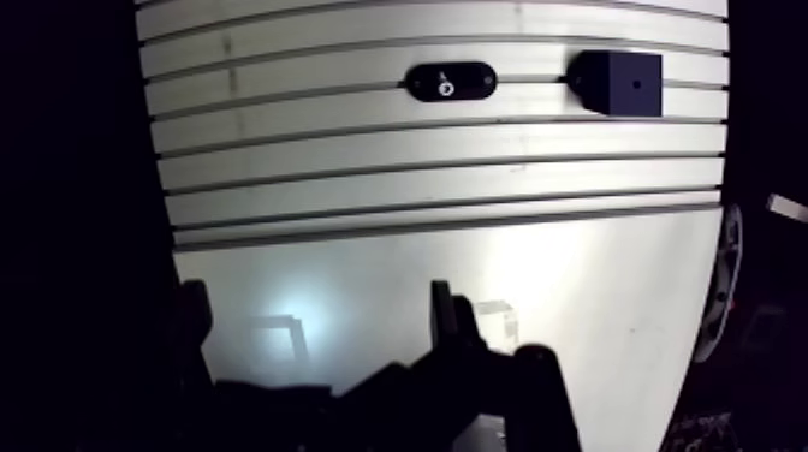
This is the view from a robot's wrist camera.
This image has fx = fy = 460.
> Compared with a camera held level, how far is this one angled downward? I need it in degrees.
72°
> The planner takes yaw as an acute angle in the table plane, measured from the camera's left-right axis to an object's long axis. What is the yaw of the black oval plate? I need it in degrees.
1°
